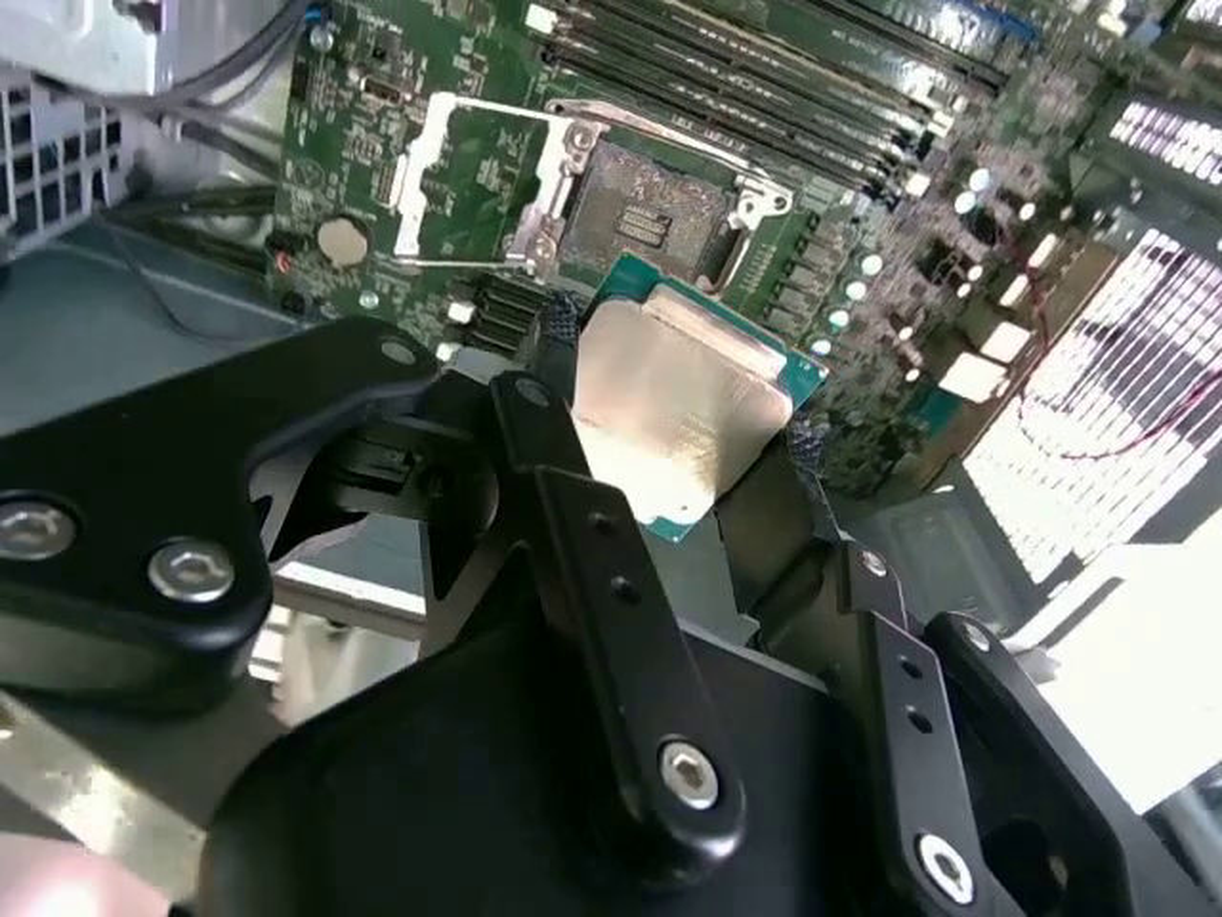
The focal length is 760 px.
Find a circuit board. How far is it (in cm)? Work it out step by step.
Location: (783, 151)
Opposite edges: (277, 229), (1015, 250)
Apparent size = √((1015 - 277)² + (250 - 229)²) = 738 px
True size ≈ 30.3 cm
Depth = focal length · true size / apparent size = 760 · 30.3 / 738 = 31.2 cm
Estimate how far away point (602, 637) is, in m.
0.070
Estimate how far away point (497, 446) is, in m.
0.101
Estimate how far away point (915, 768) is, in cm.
7.6
